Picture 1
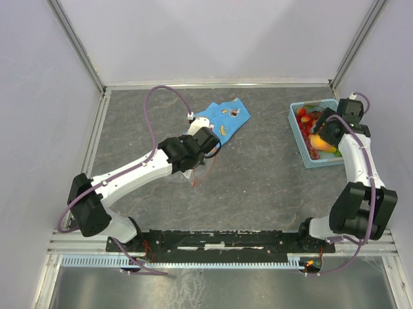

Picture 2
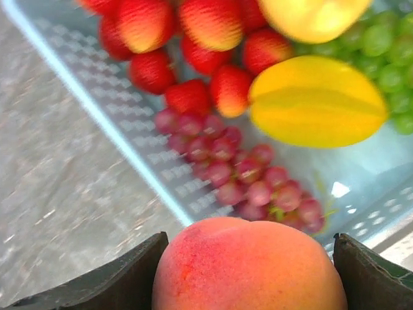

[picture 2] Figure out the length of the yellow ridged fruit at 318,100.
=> close to 3.7 inches
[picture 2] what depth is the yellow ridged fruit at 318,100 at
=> 8.5 inches or so.
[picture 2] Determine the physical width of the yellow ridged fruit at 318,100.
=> Around 2.4 inches, I'd say.
